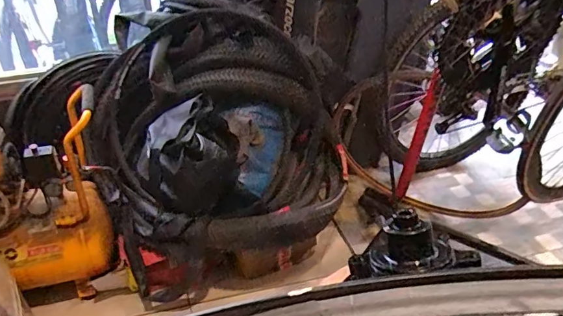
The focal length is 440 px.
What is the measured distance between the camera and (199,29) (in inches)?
50.12

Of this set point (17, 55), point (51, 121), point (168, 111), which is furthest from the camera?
point (17, 55)

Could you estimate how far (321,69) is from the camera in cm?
135.7

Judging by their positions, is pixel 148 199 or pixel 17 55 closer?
pixel 148 199

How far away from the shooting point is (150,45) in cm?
127.0

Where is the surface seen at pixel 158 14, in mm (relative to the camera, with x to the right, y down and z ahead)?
(-358, -414, 1273)

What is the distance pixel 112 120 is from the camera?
50.27 inches

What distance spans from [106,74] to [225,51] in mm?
365

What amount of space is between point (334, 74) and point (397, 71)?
348mm

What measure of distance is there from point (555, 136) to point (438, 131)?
0.66 metres

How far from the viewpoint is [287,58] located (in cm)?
128.6

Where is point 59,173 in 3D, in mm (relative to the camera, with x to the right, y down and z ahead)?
(-605, 41, 1151)

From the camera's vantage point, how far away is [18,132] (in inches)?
53.28

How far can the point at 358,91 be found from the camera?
58.65 inches

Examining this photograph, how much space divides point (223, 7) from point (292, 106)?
0.35 m

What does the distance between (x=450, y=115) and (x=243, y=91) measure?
0.91 m

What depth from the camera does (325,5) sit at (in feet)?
4.65

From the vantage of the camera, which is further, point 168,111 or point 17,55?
point 17,55

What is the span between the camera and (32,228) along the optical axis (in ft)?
3.74

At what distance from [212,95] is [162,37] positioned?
21.5cm

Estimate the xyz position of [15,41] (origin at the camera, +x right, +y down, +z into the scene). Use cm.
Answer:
(-106.0, -46.4, 169.8)

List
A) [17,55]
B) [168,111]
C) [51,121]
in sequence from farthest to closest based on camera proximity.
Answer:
[17,55] > [51,121] > [168,111]
